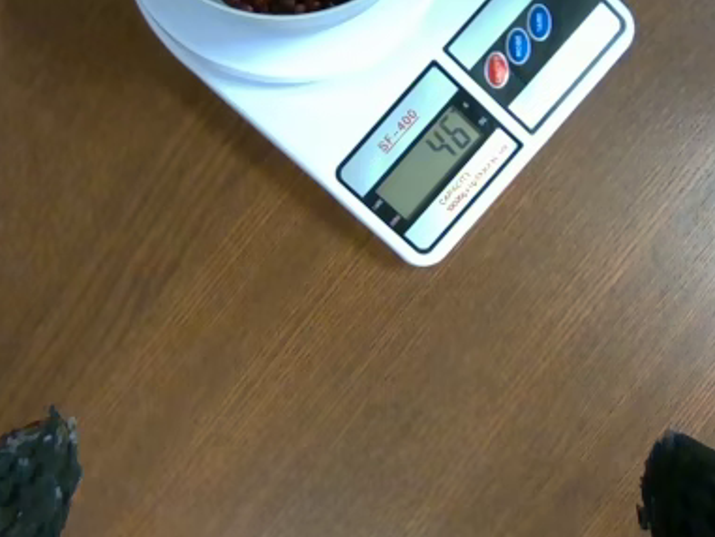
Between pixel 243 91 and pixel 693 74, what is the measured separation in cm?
21.4

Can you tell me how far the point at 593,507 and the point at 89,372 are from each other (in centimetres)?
24.8

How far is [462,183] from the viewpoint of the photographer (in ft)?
0.892

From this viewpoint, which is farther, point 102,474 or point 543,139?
point 102,474

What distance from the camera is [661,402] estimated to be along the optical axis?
289 millimetres

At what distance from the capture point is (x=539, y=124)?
272 mm

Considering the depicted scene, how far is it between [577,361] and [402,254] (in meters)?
0.100

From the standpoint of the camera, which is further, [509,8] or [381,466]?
[381,466]

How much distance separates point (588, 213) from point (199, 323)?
0.192 metres

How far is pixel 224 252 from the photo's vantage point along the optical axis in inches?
11.45

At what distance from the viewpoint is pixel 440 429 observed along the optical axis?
0.954 ft

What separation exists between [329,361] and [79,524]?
0.464 feet

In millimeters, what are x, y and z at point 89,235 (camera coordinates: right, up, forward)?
(-128, 16, 292)

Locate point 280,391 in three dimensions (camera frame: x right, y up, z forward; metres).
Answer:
(-0.036, -0.058, 0.292)

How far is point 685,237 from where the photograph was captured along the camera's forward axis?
287 mm

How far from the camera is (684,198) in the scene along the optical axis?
287 mm

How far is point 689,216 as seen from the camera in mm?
287

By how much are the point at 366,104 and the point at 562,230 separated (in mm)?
110

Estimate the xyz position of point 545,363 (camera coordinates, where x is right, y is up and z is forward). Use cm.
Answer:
(8.9, -4.5, 28.9)

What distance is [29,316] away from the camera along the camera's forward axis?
29.3 centimetres

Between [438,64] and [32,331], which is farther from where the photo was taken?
[32,331]
